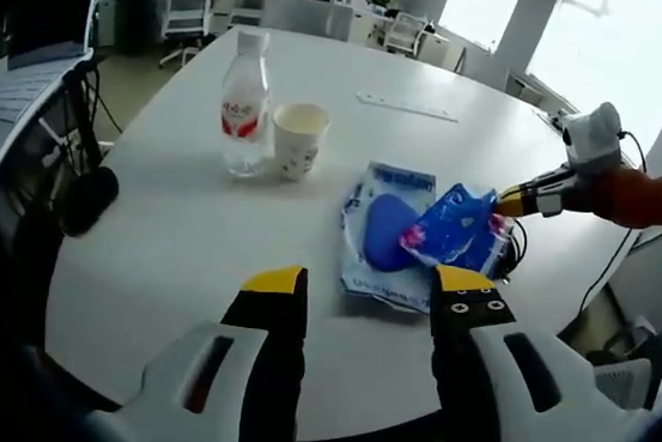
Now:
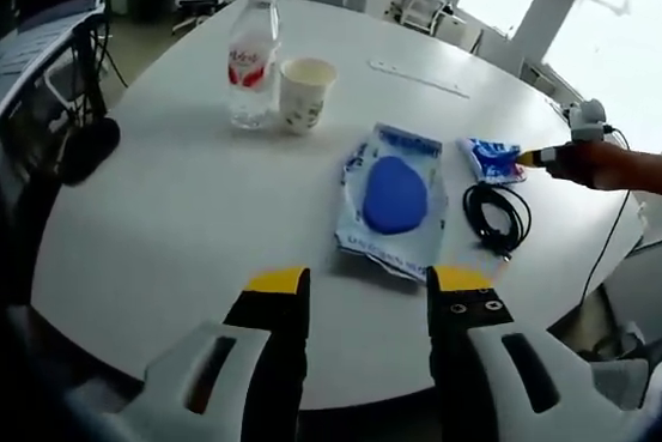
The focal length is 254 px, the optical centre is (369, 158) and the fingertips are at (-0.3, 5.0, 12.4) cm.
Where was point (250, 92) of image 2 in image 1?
[245, 142]
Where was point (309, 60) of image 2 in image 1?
[301, 106]
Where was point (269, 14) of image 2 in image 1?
[260, 65]
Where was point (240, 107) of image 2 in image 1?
[235, 156]
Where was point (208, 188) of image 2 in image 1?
[212, 239]
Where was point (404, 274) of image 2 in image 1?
[408, 309]
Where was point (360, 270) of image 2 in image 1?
[366, 309]
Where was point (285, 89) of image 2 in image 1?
[279, 137]
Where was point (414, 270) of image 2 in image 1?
[418, 303]
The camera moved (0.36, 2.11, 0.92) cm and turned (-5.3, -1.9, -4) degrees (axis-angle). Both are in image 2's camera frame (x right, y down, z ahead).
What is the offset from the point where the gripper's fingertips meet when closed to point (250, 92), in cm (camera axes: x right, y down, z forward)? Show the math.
Same point in image 1: (245, 142)
Lens distortion: too large to triangulate
Depth ≈ 24.6 cm
Right of the camera ≈ -12.8 cm
Down from the camera ≈ -7.1 cm
Offset = (right, down, depth) - fingertips = (-12.8, -7.1, 24.6) - (-0.3, 5.0, 12.4) = (-12.5, -12.1, 12.2) cm
Would closing now pinch that exact spot? no
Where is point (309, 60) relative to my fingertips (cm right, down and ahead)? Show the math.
Same point in image 1: (301, 106)
Lens distortion: too large to triangulate
Depth ≈ 29.5 cm
Right of the camera ≈ -7.5 cm
Down from the camera ≈ -12.3 cm
Offset = (right, down, depth) - fingertips = (-7.5, -12.3, 29.5) - (-0.3, 5.0, 12.4) = (-7.2, -17.3, 17.1) cm
Would closing now pinch that exact spot? no
